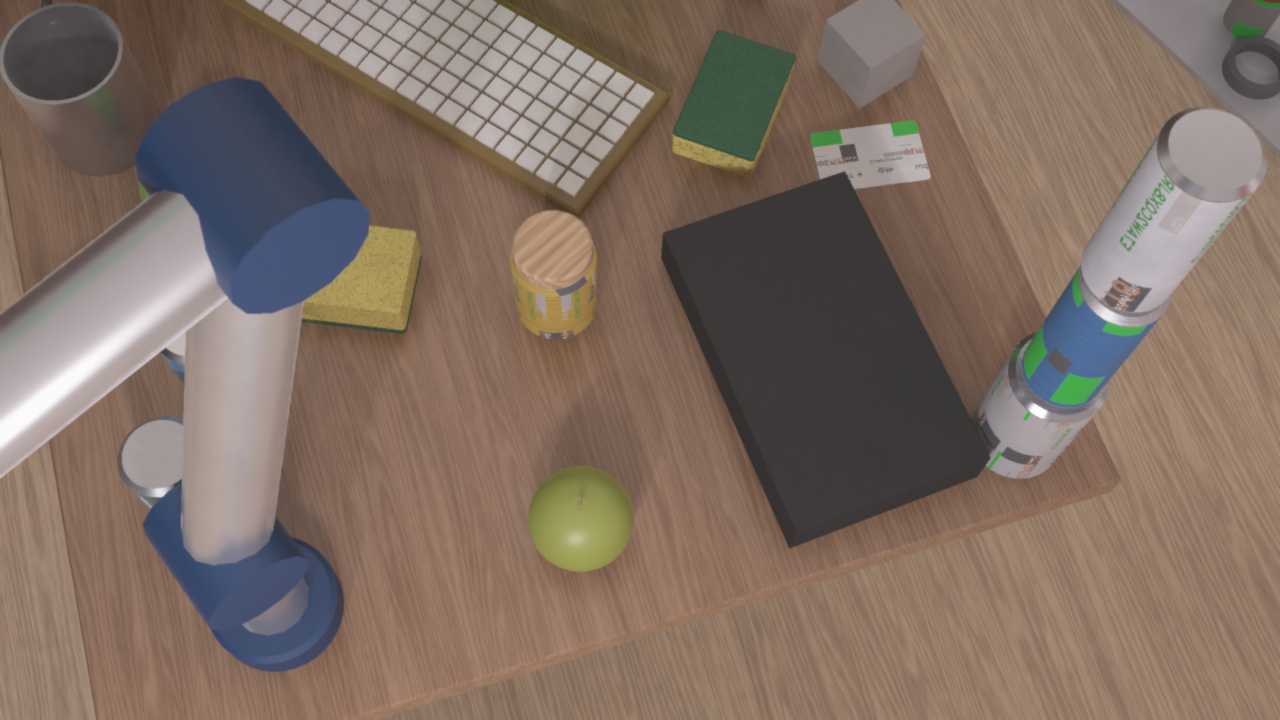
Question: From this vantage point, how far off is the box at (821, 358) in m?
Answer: 1.038 m

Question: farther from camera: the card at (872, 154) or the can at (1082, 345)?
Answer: the card

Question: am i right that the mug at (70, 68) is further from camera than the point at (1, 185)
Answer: no

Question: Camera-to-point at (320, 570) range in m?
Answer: 0.980 m

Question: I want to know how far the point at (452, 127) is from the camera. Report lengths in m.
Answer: 1.140 m

